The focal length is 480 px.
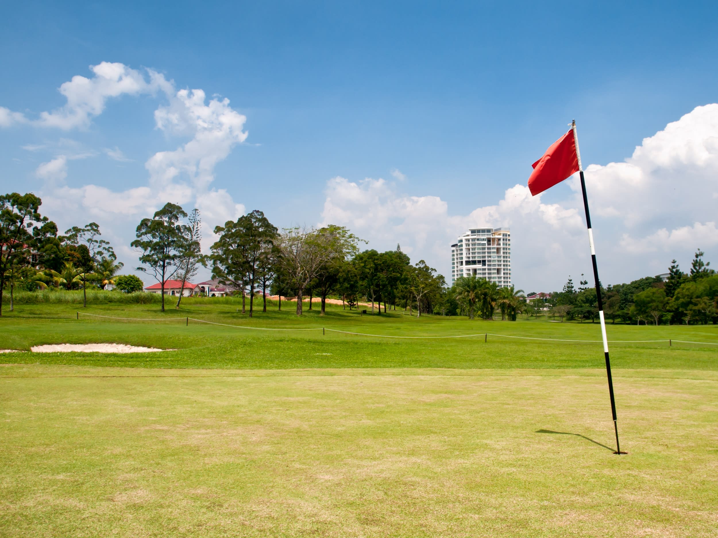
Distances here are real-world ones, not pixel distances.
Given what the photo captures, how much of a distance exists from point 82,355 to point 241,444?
18818mm

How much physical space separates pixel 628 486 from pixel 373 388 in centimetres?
772

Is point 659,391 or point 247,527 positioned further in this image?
point 659,391

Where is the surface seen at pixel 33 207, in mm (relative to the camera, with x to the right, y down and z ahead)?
(-27220, -5158, 40250)

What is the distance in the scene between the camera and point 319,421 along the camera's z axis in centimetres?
804

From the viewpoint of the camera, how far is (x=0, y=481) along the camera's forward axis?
15.9 ft

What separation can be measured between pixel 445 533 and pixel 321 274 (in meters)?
64.9

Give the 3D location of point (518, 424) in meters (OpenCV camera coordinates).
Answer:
(2.61, 2.55, 7.89)

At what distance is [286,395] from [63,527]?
275 inches

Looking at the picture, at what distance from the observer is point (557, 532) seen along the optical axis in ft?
12.8

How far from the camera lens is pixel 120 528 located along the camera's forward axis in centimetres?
385

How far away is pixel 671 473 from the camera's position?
536 centimetres

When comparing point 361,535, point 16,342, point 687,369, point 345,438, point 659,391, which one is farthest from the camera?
point 16,342

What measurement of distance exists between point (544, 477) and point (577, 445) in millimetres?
1671

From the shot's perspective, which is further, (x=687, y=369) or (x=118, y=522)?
(x=687, y=369)

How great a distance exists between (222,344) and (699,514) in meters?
24.7

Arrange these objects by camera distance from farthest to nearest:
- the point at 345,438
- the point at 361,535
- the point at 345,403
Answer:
the point at 345,403
the point at 345,438
the point at 361,535

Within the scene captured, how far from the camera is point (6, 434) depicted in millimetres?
6699

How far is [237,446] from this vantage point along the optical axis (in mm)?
6336

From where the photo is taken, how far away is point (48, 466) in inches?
207

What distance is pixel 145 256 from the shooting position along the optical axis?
5669 centimetres

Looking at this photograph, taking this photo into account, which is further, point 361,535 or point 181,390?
point 181,390

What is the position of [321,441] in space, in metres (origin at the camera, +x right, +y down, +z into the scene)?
(-0.51, 2.39, 6.65)
